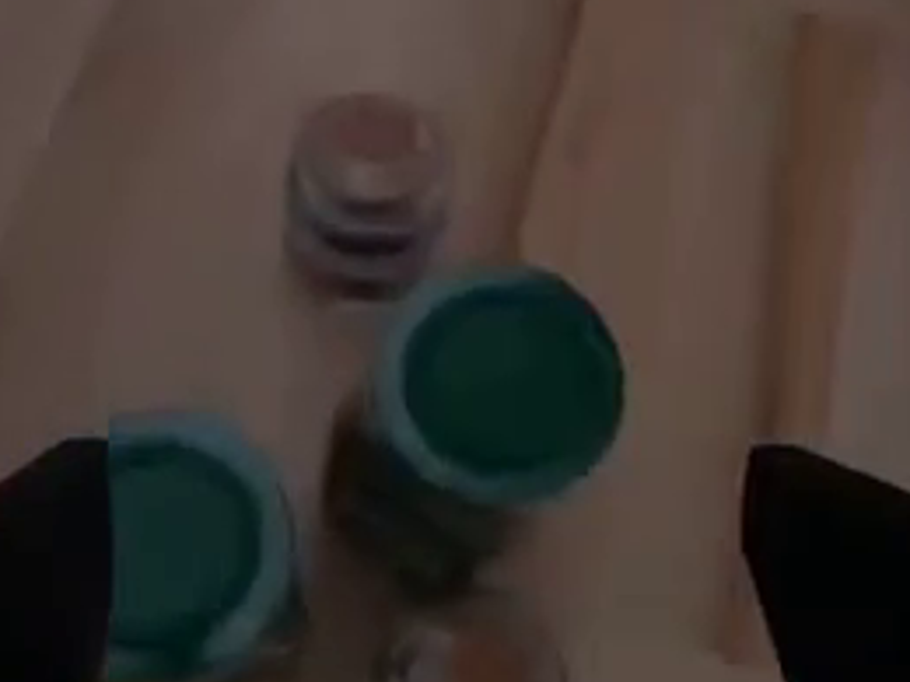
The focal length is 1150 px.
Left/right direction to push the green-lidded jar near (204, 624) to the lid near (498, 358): right.
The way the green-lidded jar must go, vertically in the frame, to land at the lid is up.
